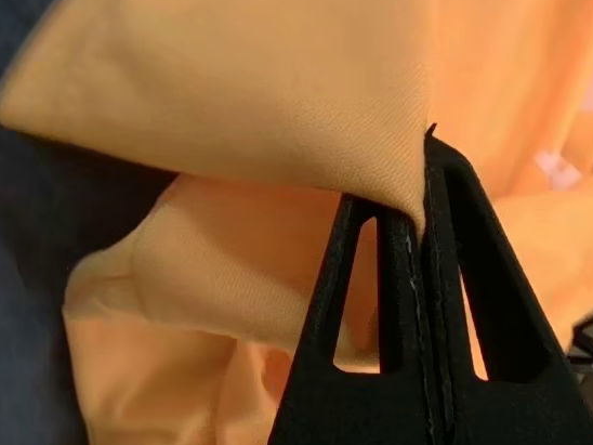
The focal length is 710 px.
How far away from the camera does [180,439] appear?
175mm

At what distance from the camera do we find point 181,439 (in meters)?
0.175

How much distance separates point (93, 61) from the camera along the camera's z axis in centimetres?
14.3

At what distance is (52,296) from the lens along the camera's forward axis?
16.5cm

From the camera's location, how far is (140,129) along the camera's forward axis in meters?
0.141

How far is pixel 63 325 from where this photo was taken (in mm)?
168
